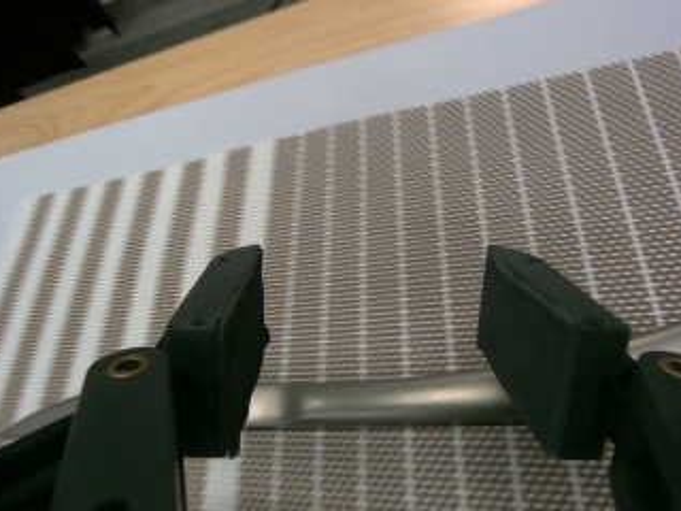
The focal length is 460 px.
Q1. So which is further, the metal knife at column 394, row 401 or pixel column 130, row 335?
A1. pixel column 130, row 335

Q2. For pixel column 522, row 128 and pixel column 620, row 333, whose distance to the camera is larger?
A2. pixel column 522, row 128

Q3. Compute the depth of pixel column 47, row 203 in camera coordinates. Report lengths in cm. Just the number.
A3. 22.9

